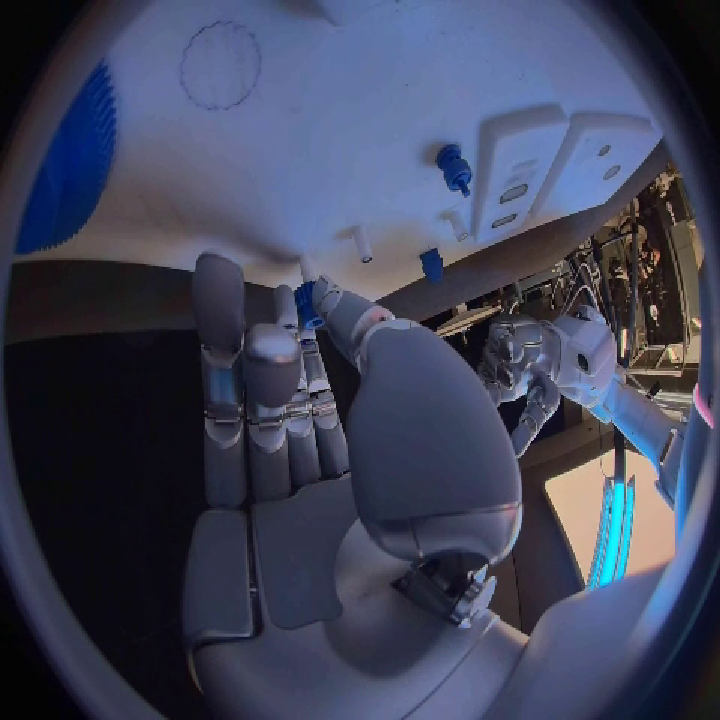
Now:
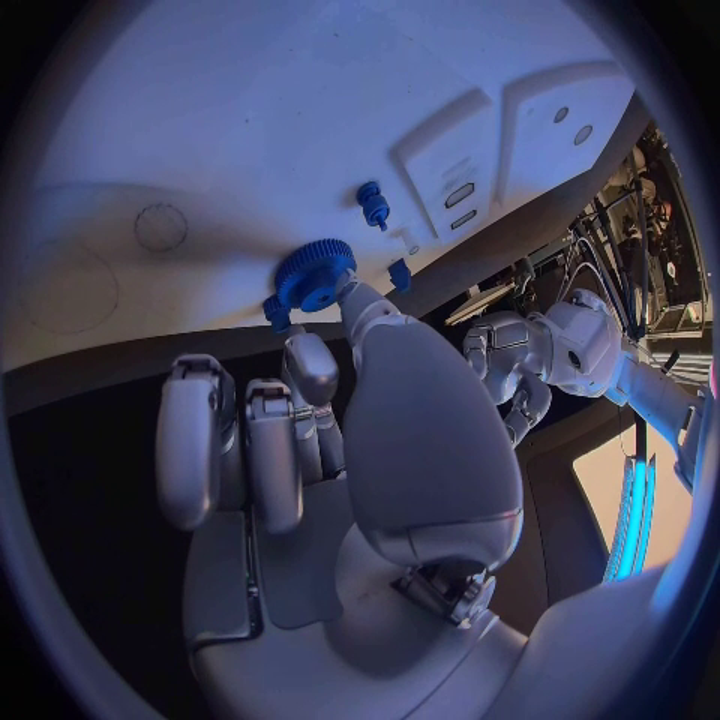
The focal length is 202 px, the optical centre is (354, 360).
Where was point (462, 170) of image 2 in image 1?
[527, 169]
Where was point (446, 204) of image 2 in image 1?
[500, 199]
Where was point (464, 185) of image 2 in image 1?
[520, 185]
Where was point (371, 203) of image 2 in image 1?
[455, 165]
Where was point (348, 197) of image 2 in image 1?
[430, 153]
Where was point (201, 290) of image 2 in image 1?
[227, 204]
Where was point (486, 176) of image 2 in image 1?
[538, 184]
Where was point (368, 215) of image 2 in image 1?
[450, 177]
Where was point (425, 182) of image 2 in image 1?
[498, 167]
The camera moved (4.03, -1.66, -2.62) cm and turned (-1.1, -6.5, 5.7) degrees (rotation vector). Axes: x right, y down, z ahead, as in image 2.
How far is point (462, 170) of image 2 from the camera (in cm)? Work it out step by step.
Same point in image 1: (527, 169)
Lens distortion: too large to triangulate
Depth by eye ≈ 8.7 cm
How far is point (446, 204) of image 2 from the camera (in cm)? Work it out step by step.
Same point in image 1: (500, 199)
Lens distortion: too large to triangulate
Depth by eye ≈ 11.4 cm
